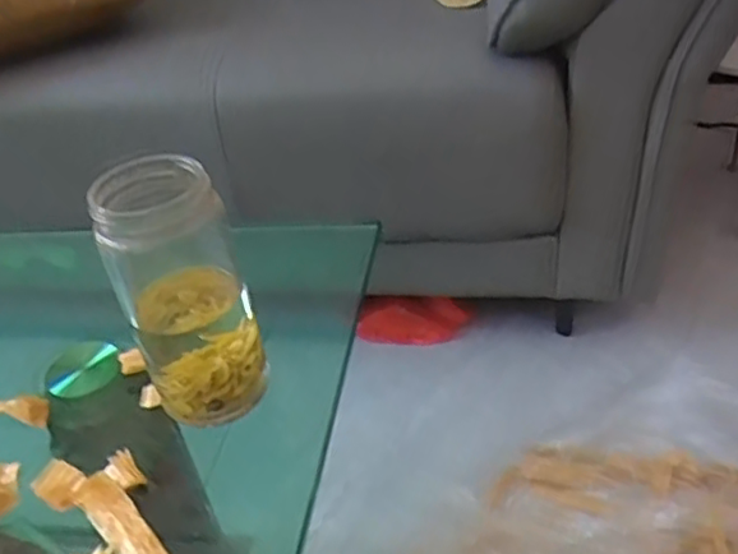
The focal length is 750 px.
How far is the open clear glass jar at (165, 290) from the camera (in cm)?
44.1
